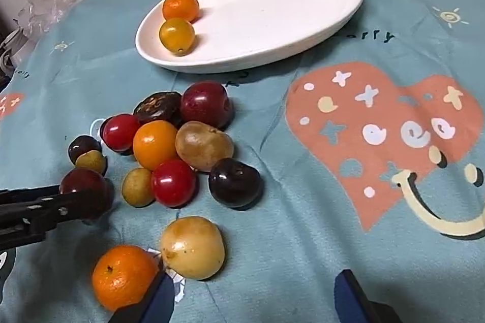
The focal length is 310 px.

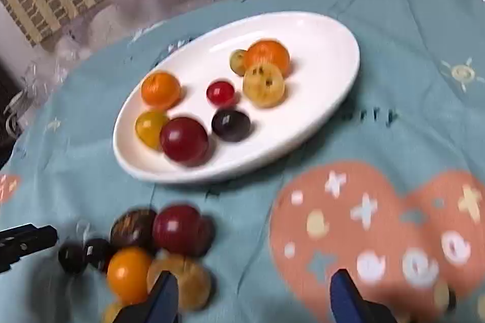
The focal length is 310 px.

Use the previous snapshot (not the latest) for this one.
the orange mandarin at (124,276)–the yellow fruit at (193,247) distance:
5 cm.
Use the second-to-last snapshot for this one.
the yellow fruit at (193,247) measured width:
4 cm.
